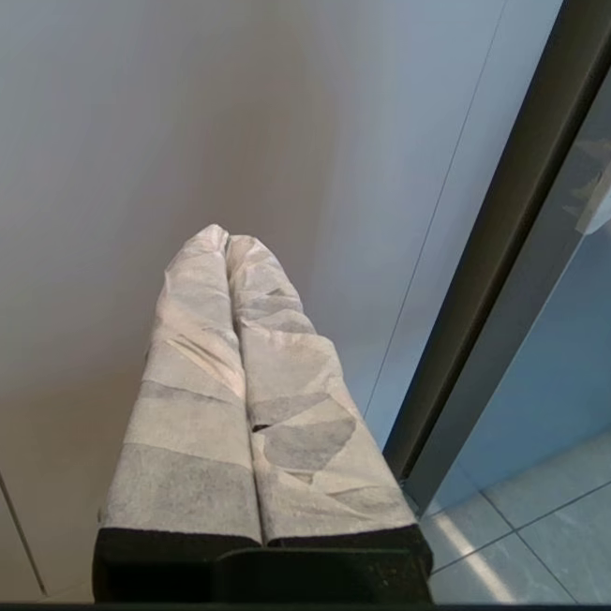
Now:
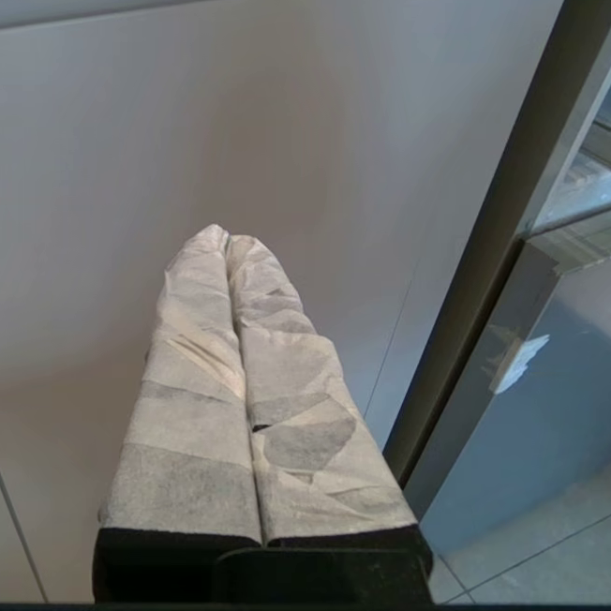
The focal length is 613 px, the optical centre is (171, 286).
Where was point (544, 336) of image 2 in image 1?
out of view
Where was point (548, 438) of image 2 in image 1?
out of view
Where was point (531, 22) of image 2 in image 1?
out of view
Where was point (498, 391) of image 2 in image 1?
[586, 231]
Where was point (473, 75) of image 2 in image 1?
out of view
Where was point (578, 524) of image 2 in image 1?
out of view
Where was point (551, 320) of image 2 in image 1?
out of view
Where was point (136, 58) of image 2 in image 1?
out of view
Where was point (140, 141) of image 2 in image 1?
out of view
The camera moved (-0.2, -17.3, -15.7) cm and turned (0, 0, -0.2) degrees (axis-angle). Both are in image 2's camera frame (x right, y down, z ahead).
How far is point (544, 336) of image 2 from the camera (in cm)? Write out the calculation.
Match in image 1: out of view, so can't triangulate
Estimated depth ≈ 66.7 cm
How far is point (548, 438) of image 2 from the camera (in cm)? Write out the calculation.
Match in image 1: out of view, so can't triangulate
Estimated depth ≈ 92.1 cm
